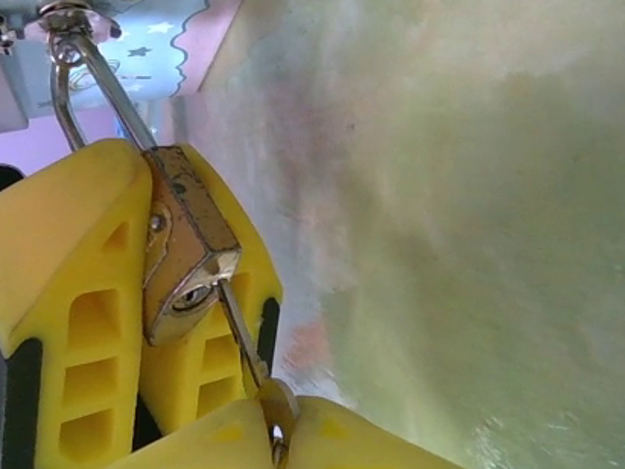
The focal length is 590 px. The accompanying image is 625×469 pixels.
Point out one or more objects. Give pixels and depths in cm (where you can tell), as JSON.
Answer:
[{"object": "thin key", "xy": [245, 343]}, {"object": "small brass padlock", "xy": [184, 253], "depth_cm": 10.0}]

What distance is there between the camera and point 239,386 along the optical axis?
0.437ft

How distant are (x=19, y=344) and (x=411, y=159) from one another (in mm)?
69

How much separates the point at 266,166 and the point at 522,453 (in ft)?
0.32

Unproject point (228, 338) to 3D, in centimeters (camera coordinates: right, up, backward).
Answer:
(-1.8, -2.2, -12.7)

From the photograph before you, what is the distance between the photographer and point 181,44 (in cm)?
16.0

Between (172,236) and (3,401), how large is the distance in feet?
0.12

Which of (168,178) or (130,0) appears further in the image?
(130,0)

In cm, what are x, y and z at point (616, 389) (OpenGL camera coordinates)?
(3.1, -1.6, -6.4)

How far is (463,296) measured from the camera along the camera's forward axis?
87 mm

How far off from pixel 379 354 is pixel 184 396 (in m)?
0.04

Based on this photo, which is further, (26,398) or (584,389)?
(26,398)

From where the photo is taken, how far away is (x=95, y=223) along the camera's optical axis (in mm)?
98

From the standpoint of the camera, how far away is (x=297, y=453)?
75 millimetres

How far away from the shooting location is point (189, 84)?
193 millimetres

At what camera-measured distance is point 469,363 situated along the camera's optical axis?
0.09 meters

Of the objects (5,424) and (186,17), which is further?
(186,17)

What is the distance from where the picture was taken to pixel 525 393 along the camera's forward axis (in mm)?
79
